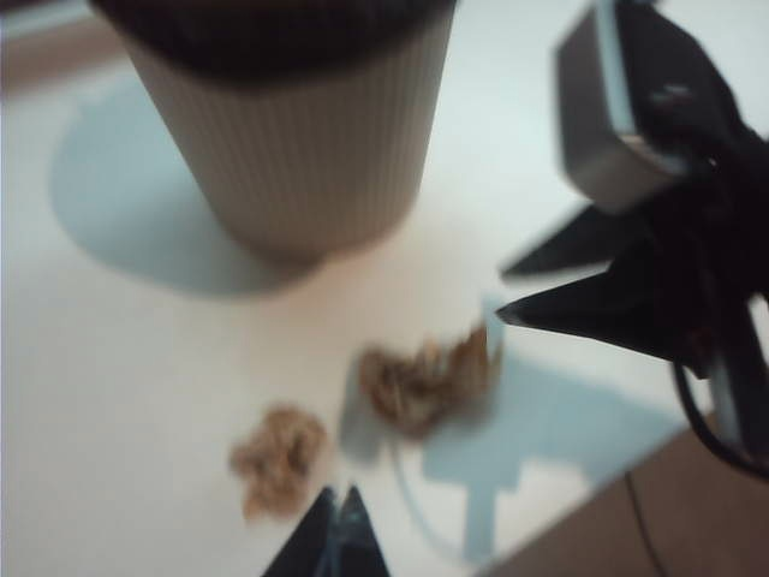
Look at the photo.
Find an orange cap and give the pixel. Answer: Orange cap not found.
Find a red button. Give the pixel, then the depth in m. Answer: Not found.
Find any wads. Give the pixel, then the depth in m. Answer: (x=279, y=454), 0.34 metres
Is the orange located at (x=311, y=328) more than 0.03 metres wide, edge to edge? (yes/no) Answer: Not found.
